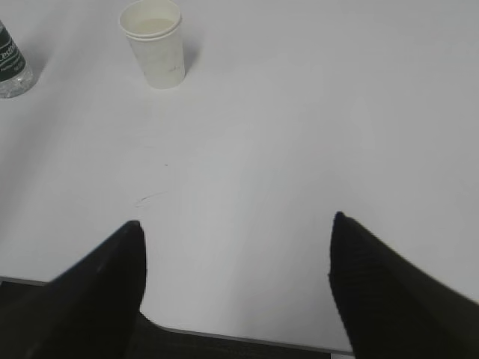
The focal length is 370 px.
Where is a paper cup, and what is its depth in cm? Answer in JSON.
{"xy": [150, 22], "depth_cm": 43.1}
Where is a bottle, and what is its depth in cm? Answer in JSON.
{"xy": [17, 80], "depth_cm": 45.8}
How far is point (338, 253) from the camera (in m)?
0.114
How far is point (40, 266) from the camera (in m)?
0.344
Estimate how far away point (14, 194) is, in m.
0.390
